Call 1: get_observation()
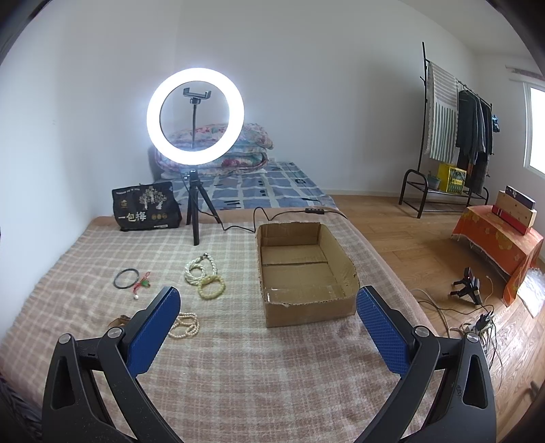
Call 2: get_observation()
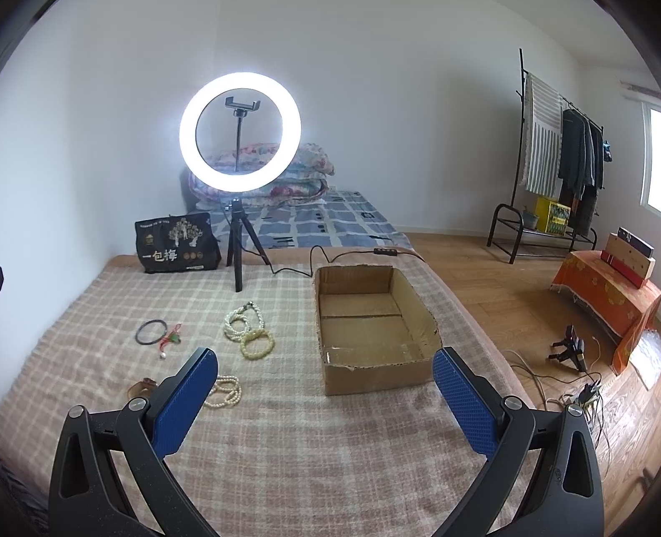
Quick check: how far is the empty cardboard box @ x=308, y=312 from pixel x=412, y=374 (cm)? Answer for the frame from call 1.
27.6 cm
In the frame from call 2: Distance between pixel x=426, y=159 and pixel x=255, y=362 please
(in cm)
181.8 cm
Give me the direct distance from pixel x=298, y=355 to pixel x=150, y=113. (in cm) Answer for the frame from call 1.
61.6 cm
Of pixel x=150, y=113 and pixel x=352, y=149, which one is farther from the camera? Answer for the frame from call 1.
pixel x=352, y=149
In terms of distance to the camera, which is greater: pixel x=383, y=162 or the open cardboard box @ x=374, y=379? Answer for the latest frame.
pixel x=383, y=162
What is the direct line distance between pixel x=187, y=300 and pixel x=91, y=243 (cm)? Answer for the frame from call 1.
46.8 cm
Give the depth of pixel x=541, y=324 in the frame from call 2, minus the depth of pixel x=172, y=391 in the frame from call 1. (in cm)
71.2 cm
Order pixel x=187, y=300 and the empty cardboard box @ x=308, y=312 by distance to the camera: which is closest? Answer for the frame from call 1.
the empty cardboard box @ x=308, y=312
